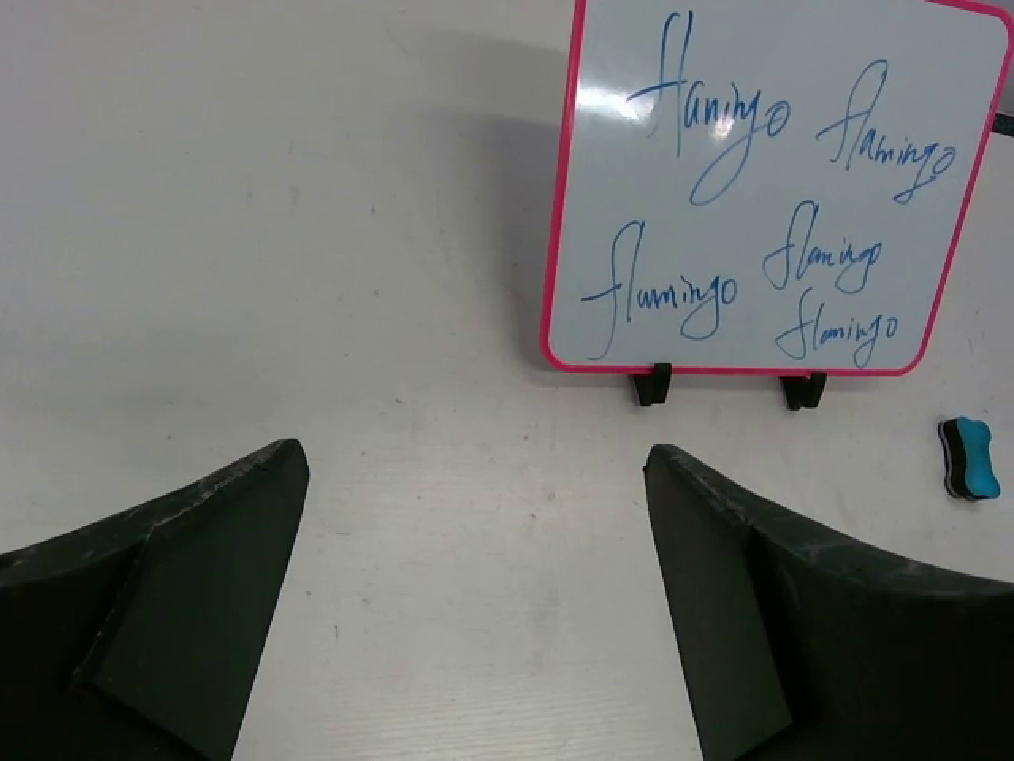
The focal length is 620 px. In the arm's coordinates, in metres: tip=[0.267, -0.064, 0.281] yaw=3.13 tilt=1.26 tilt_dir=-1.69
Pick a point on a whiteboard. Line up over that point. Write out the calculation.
Whiteboard: at (769, 159)
Where the gripper would land: (354, 555)
Gap right in the image ≈ 0.249 m
Gap up in the image ≈ 0.265 m
Image right, in the arm's axes = (cos(yaw), sin(yaw)) = (cos(3.13), sin(3.13)) = (-1.000, 0.012)
Image up, in the arm's axes = (-sin(yaw), cos(yaw)) = (-0.012, -1.000)
Move = gap right × image right + gap up × image up = 0.249 × (-1.000, 0.012) + 0.265 × (-0.012, -1.000) = (-0.252, -0.262) m
Goal = tip + move = (0.267, -0.064) + (-0.252, -0.262) = (0.015, -0.326) m
Distance to move = √((-0.252)² + (-0.262)²) = 0.364 m
Lined up already (within 0.02 m)? 0.364 ≥ 0.02, so no
